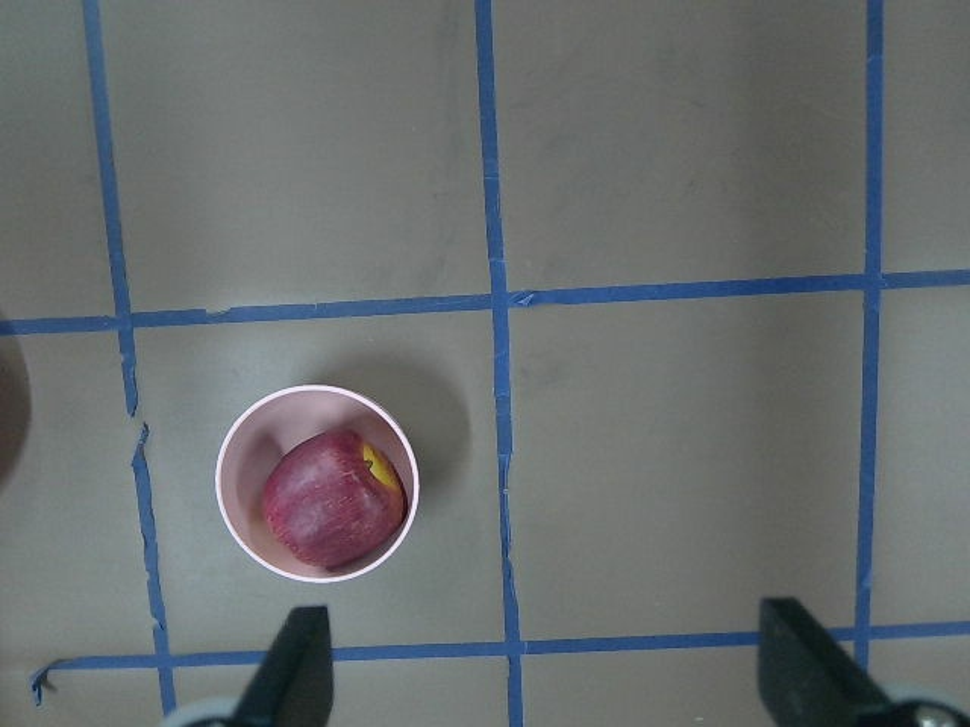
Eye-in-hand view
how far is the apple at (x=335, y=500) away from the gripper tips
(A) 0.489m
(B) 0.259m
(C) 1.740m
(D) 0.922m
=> (B)
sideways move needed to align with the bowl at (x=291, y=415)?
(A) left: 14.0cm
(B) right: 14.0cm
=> (A)
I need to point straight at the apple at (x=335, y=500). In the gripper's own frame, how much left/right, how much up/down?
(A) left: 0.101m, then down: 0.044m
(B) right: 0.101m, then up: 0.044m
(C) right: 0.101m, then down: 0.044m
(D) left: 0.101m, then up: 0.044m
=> (A)
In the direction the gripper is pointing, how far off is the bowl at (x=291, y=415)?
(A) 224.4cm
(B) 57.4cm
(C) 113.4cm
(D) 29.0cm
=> (D)
